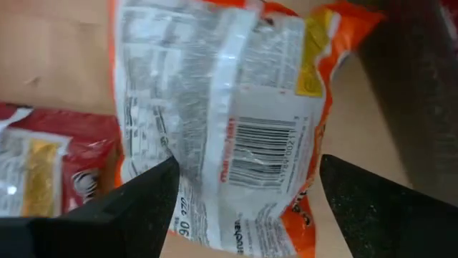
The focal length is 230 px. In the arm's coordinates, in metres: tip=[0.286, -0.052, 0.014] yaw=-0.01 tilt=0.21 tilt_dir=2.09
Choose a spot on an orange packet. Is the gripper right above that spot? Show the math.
Orange packet: pixel (236, 122)
Spot straight below the gripper: (251, 169)
Offset right in the picture ≈ -0.005 m
Offset up in the picture ≈ 0.024 m
Picture right, in the arm's axes = (cos(yaw), sin(yaw)) = (cos(-0.01), sin(-0.01)) = (1.000, -0.010)
Picture up, in the arm's axes = (-sin(yaw), cos(yaw)) = (0.010, 1.000)
Move = offset right * picture right + offset up * picture up = -0.005 * (1.000, -0.010) + 0.024 * (0.010, 1.000) = (-0.005, 0.024) m
Target = tip + move = (0.286, -0.052) + (-0.005, 0.024) = (0.281, -0.028) m
Length of the move = sqrt((-0.005)^2 + 0.024^2) = 0.025 m
Lined up (within 0.02 m)? 0.025 >= 0.02, so no
